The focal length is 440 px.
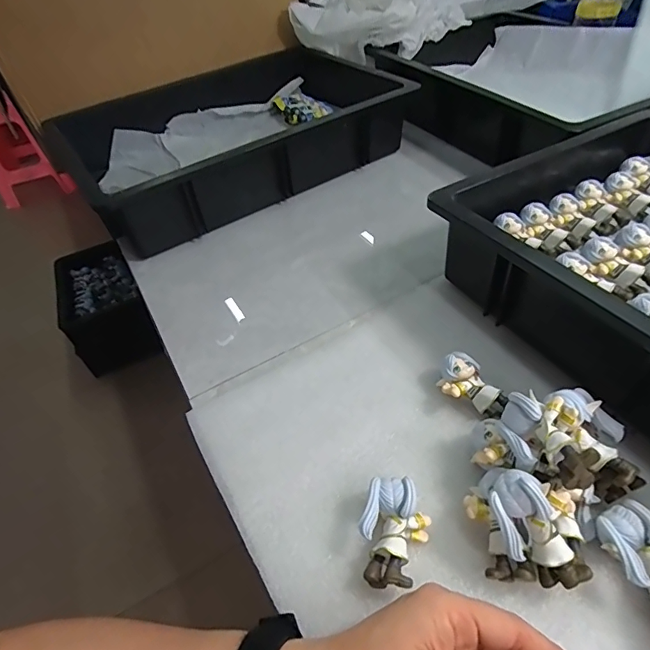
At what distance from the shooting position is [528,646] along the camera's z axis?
205mm

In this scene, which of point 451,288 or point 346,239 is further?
point 346,239

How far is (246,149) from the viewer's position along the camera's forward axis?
503 mm

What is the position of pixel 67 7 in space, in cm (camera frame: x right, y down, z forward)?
(-33.2, -41.0, 56.7)

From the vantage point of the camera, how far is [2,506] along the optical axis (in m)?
1.43

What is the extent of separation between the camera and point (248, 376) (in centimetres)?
39.1

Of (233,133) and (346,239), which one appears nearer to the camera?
(346,239)

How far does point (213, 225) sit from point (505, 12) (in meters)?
0.70

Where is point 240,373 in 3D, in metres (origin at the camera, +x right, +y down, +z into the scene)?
(-0.076, 0.043, 0.394)

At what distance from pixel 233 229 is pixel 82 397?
3.883 feet

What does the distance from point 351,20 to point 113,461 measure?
1.51m

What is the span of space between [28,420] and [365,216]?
1386mm

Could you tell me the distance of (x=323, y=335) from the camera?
41.6 cm

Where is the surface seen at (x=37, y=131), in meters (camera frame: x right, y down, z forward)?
(-0.423, -0.285, 0.647)

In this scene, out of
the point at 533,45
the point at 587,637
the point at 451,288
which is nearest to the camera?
the point at 587,637

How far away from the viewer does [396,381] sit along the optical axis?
0.37 m

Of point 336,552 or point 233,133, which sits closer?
point 336,552

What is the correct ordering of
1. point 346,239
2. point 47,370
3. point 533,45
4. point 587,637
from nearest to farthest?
point 587,637 < point 346,239 < point 533,45 < point 47,370

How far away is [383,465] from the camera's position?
12.60 inches

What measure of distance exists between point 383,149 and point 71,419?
1363 mm

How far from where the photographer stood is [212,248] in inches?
20.93

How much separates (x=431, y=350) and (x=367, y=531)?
0.579 ft

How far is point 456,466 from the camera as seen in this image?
12.32 inches
